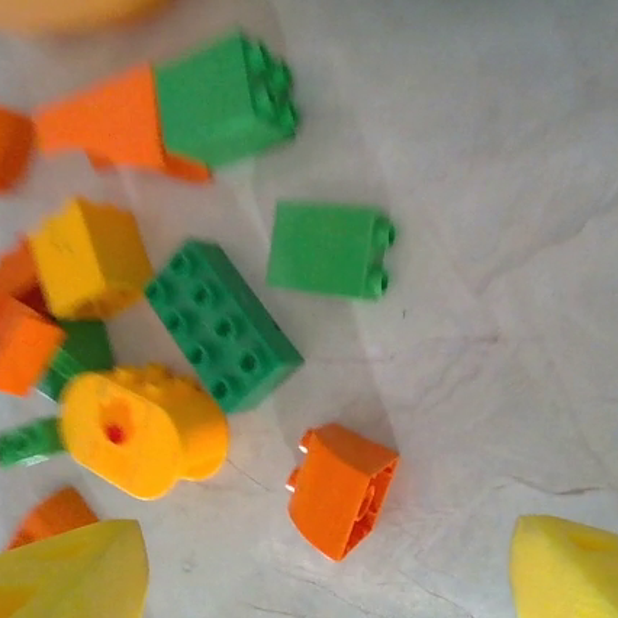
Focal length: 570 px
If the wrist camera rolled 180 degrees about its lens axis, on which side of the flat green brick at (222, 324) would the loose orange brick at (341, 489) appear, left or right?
Left.
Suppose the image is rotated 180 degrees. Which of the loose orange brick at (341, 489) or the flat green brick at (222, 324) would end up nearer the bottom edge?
The flat green brick.
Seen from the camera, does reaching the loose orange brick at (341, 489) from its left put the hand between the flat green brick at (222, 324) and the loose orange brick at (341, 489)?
Yes.
